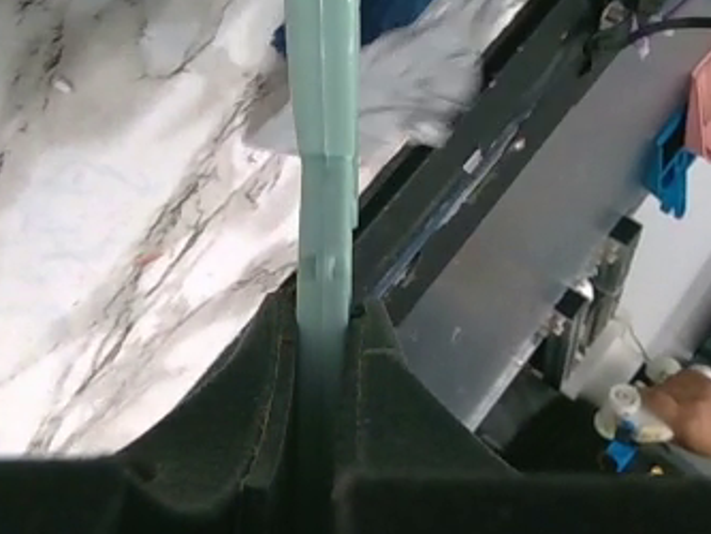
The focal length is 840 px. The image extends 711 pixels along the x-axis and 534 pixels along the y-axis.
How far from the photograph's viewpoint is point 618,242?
36.88 inches

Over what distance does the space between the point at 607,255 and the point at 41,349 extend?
0.799 metres

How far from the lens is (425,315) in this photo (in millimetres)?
553

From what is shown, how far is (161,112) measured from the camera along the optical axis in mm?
243

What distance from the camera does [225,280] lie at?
12.92 inches

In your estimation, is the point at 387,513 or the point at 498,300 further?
the point at 498,300

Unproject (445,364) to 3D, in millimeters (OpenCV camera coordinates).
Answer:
(71, 76, 670)

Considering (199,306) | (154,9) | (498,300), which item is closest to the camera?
(154,9)

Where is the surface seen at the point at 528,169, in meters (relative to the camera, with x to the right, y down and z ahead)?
(0.116, -0.065, 0.557)

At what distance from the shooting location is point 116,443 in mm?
333

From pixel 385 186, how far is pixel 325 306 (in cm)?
29.6

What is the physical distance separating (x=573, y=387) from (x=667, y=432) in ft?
0.517

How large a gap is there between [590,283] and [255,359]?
36.40 inches

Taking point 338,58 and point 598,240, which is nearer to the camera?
point 338,58

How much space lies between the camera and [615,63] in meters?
0.585

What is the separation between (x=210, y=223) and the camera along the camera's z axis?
0.974 ft

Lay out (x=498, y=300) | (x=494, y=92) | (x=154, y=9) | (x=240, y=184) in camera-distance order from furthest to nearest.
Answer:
(x=498, y=300)
(x=494, y=92)
(x=240, y=184)
(x=154, y=9)

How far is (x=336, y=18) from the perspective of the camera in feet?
0.362

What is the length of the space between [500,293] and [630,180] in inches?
10.74

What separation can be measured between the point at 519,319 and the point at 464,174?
1.178ft

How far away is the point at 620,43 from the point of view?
1.784 feet

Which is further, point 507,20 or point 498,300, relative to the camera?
point 498,300

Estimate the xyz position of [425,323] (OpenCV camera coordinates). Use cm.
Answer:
(4.7, 3.7, 56.2)
